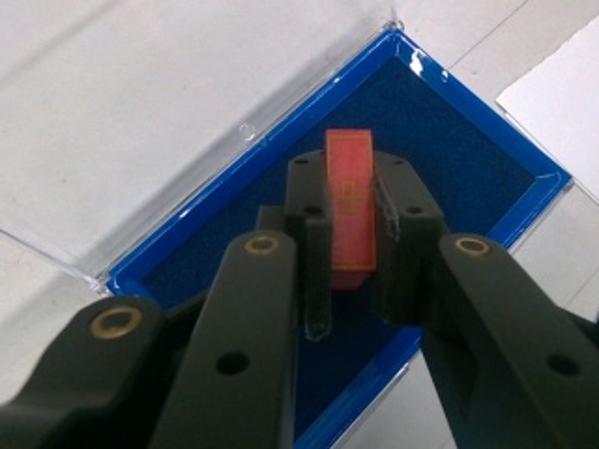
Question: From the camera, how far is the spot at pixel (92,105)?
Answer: About 6.2 inches from the camera.

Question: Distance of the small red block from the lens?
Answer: I'd estimate 4.1 inches.

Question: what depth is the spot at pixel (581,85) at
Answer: Maybe 6.2 inches.

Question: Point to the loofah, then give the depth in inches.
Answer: This image doesn't seem to have a loofah in it.

